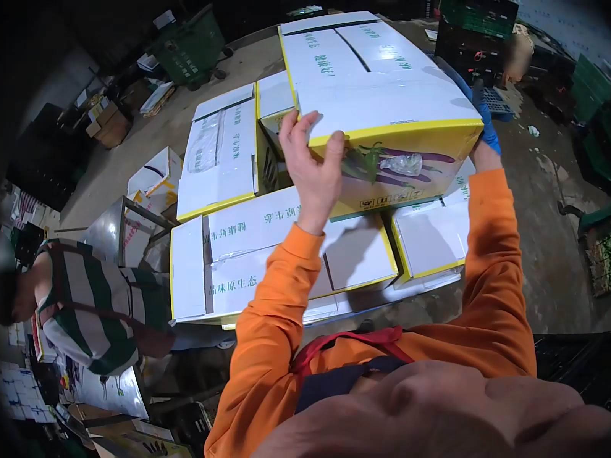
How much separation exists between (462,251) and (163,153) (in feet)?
7.849

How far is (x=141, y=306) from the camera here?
0.684 m

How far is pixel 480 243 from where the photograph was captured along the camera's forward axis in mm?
318

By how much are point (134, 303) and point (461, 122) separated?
103.7 centimetres

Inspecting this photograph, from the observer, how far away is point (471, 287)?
311 mm

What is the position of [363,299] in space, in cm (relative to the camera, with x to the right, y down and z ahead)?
(18.1, 22.3, 70.1)

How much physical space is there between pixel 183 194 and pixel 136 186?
1.925 metres

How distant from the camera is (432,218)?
1.591 ft

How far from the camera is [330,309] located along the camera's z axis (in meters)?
0.723

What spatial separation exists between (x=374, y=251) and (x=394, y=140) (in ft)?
0.863

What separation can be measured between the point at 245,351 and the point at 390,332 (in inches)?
8.60

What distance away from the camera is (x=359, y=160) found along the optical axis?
1.070 feet

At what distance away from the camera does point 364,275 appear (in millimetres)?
474

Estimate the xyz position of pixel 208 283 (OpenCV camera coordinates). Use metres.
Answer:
(-0.244, 0.132, 0.541)

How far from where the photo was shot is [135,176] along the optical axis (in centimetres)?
188.4

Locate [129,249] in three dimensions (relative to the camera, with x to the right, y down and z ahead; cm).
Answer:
(-120.2, 12.4, 126.2)

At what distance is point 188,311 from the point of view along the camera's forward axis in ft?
1.691
